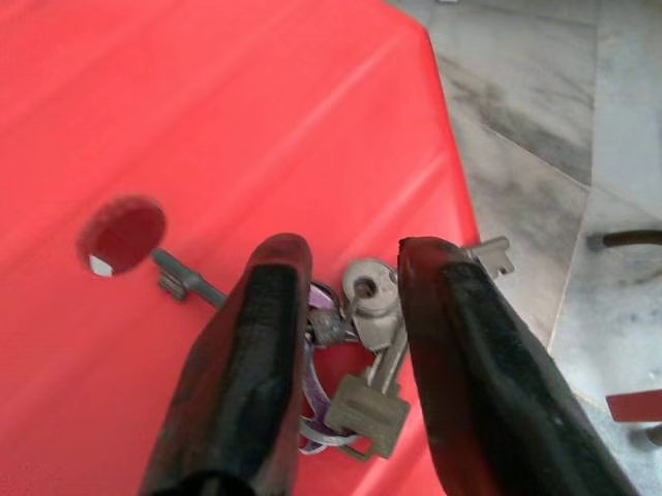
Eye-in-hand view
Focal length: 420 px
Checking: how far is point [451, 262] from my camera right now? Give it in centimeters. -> 7.2 cm.
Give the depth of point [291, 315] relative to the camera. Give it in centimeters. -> 6.5 cm.
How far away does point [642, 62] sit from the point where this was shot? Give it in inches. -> 30.4 in.
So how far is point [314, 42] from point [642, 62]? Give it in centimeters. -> 86.8 cm.
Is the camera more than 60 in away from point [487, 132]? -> No.
